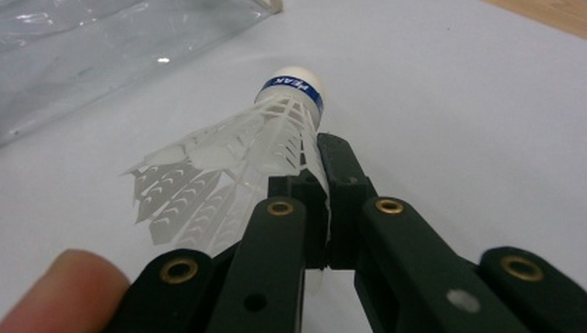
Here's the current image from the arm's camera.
**Question:** Length of the straight line joining the spot at pixel (103, 142) and the white plastic shuttlecock @ (272, 130) (m)?
**Answer:** I get 0.136 m.

**Question:** I'd like the distance from the camera to the spot at pixel (146, 256). (in m)
**Answer:** Roughly 0.149 m from the viewpoint.

**Question:** For the log: distance between the spot at pixel (579, 30) and the spot at pixel (423, 252) (m)?
**Answer:** That's roughly 0.317 m.

**Question:** How much farther into the scene does the spot at pixel (103, 142) lie than the spot at pixel (150, 302) (m)?
**Answer:** Just about 0.140 m.

